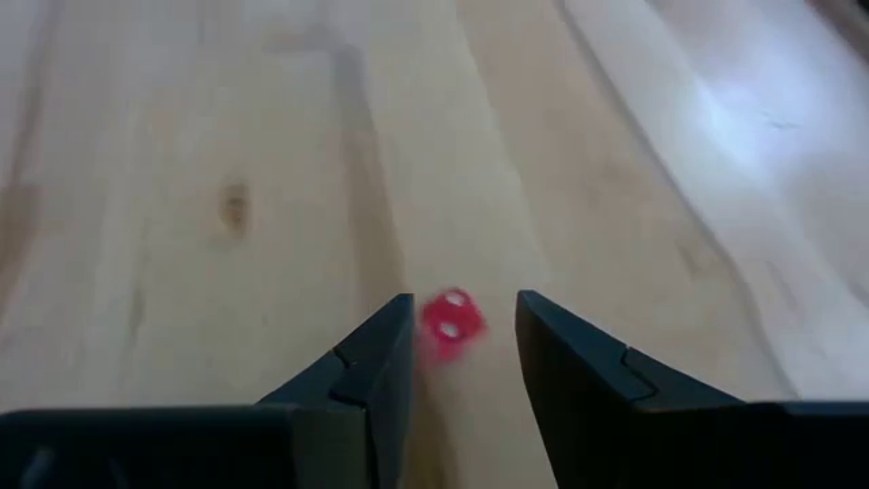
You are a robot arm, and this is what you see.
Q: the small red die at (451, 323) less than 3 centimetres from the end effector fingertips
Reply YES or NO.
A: YES
